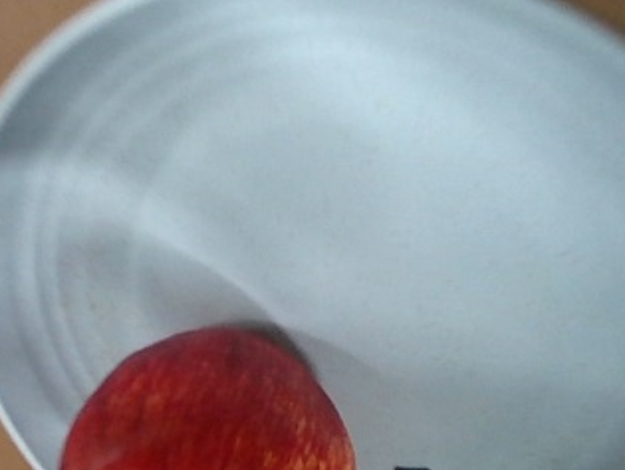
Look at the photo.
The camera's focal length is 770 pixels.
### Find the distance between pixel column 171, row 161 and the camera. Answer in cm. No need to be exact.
Approximately 20 cm.

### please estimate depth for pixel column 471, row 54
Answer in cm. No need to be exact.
Approximately 16 cm.

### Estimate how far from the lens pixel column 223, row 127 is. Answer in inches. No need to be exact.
Approximately 7 in.

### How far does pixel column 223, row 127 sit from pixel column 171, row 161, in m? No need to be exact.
Approximately 0.02 m.

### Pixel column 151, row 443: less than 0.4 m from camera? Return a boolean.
True

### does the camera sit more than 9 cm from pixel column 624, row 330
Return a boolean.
True

